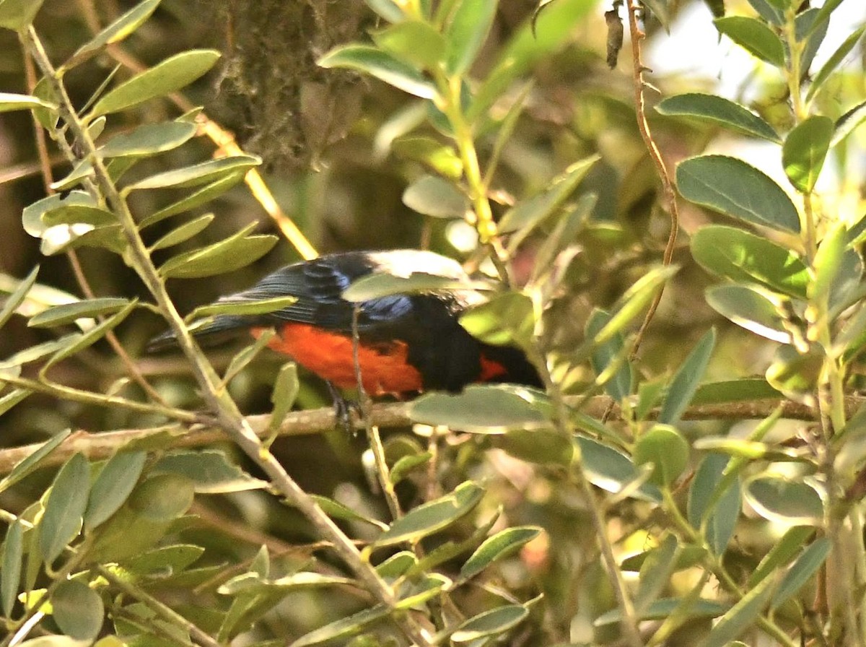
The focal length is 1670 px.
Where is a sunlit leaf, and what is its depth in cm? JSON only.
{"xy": [157, 81], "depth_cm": 69.7}
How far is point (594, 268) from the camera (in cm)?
114.8
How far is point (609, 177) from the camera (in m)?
1.15
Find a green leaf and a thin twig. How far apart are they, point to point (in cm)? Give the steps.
Green leaf: pixel (483, 409), depth ~ 63.5 cm
Thin twig: pixel (369, 426), depth ~ 82.4 cm
Gap across the image ~ 5.4 cm
Depth gap = 82.4 - 63.5 = 18.9 cm
Total distance = sqrt(gap across the image**2 + depth gap**2) = sqrt(5.4**2 + 18.9**2) = 19.7 cm
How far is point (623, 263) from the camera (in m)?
1.14
